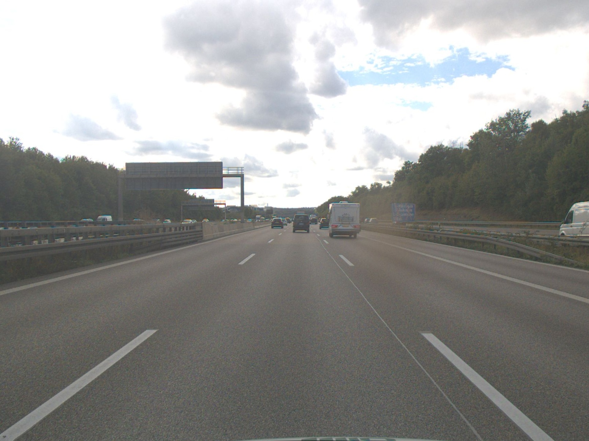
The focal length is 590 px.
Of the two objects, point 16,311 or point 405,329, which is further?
point 16,311

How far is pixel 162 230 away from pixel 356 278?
17.2 metres

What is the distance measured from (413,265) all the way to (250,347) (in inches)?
521

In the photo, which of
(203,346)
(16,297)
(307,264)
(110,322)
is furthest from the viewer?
(307,264)

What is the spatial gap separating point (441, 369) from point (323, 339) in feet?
6.39

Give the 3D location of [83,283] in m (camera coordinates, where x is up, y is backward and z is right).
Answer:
(-1.37, -13.84, -4.84)

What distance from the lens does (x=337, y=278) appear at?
1525 cm

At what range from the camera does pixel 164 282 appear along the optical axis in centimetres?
1429

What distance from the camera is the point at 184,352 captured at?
22.3 ft

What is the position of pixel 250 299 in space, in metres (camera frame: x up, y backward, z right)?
(-1.43, -11.39, -0.83)

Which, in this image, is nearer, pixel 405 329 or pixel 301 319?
pixel 405 329

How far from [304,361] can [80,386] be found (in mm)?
2250

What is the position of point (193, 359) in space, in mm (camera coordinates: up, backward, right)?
(-1439, -6516, -1092)

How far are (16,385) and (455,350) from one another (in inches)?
184

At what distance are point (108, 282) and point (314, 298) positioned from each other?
5449 mm

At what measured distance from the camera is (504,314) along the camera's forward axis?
31.5 ft

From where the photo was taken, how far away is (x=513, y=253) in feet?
87.4

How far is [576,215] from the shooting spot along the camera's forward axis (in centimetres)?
3419

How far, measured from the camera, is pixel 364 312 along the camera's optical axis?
981 cm

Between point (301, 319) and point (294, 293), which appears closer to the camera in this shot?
point (301, 319)

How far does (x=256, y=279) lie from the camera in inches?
592

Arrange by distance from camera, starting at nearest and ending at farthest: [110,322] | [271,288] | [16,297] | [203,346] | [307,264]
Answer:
[203,346] < [110,322] < [16,297] < [271,288] < [307,264]

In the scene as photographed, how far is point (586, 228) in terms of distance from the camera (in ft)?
107
